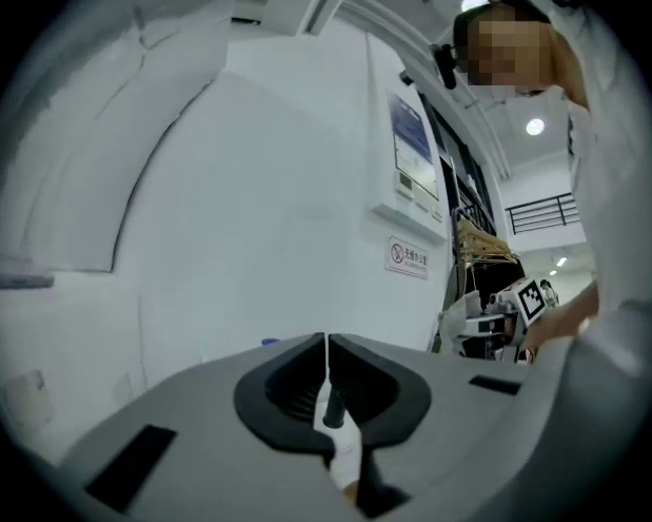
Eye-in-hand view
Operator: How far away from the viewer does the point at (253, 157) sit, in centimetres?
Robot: 33 cm.
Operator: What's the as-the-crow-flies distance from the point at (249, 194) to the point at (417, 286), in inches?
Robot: 24 in.
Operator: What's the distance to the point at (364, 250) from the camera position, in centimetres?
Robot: 46 cm.
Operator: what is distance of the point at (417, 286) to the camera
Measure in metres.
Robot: 0.55 m.
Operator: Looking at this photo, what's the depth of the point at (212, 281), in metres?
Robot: 0.27 m.
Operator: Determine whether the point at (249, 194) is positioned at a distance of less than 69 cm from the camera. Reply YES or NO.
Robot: YES.
